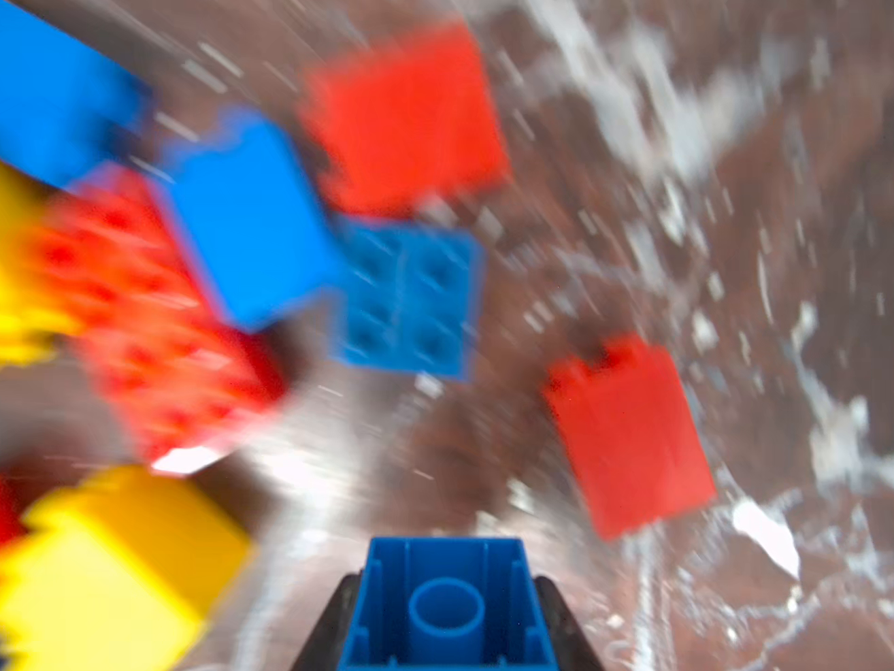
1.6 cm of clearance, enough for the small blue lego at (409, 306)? nope
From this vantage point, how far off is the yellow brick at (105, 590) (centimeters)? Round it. 10 cm
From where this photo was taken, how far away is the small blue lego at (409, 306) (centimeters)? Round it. 11 cm
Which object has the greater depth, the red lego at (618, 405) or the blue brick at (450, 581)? the red lego
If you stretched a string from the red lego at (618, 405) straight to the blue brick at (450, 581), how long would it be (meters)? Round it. 0.06 m
